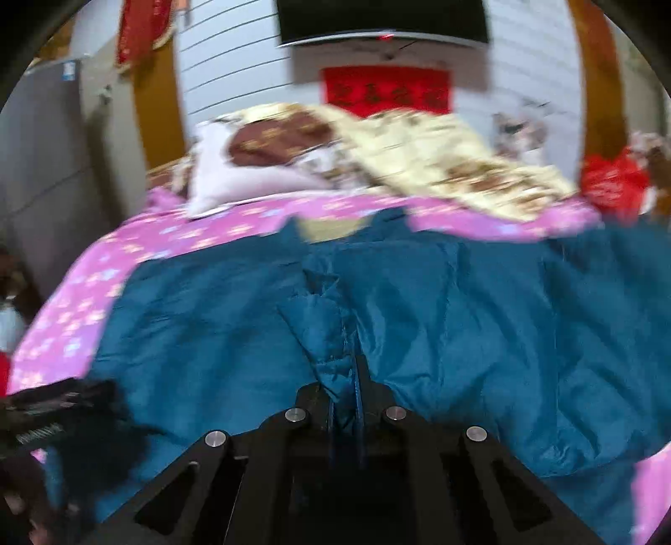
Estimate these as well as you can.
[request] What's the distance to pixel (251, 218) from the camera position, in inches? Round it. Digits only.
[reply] 20
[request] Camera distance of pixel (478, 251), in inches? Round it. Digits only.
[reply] 8
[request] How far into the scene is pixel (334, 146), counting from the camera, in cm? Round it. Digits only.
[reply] 55
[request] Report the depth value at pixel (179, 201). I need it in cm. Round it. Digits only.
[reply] 67
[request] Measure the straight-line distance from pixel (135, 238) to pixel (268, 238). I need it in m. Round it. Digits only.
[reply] 0.48
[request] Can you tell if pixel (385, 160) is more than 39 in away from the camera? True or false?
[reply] False
